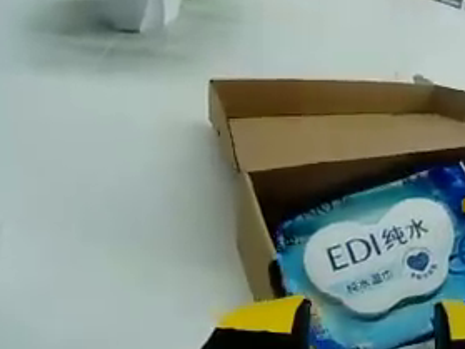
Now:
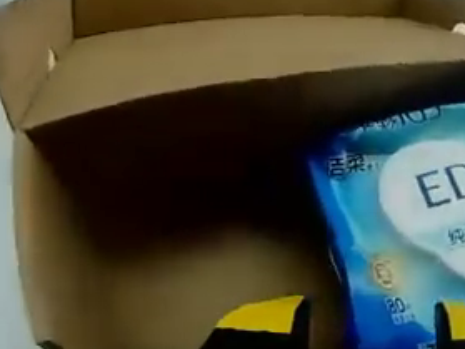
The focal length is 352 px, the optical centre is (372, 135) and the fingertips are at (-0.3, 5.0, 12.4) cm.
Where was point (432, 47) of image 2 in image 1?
[448, 137]
